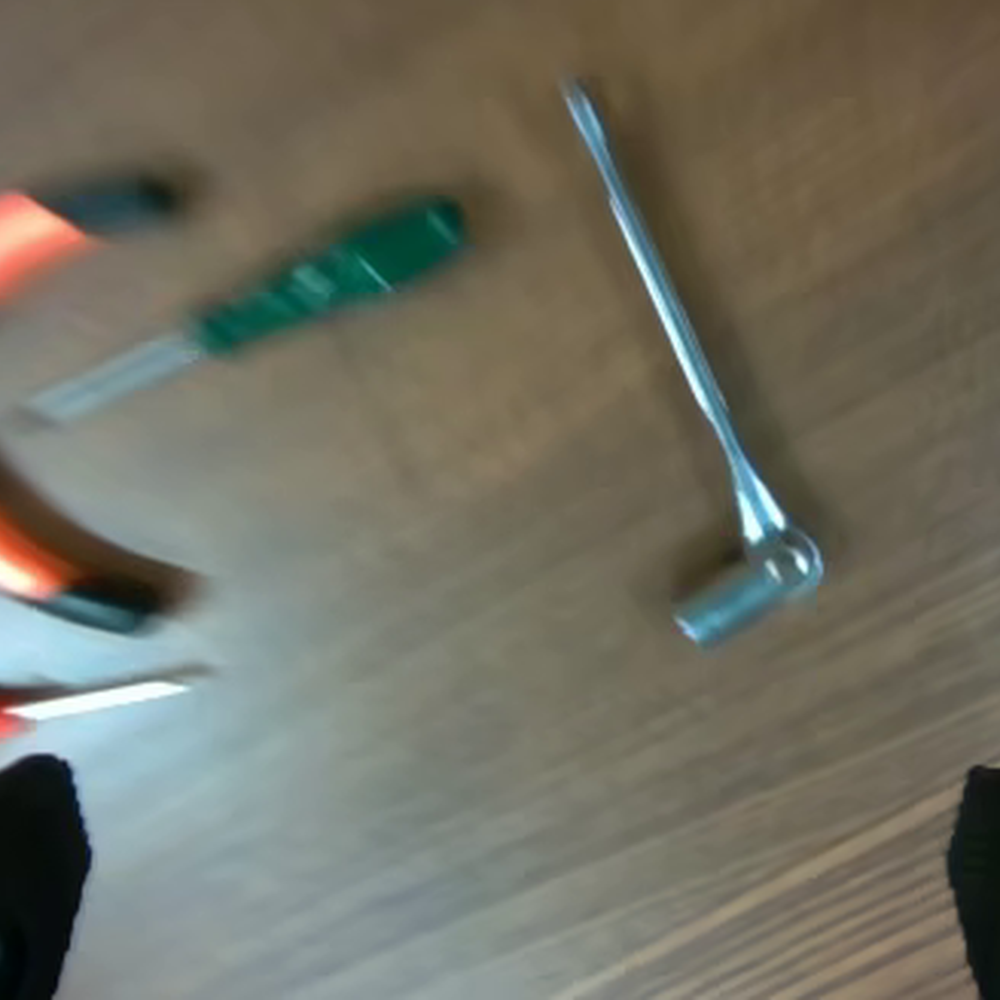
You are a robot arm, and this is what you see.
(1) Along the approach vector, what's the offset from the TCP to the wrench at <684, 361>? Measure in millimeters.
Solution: 152 mm
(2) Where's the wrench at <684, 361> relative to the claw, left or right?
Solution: right
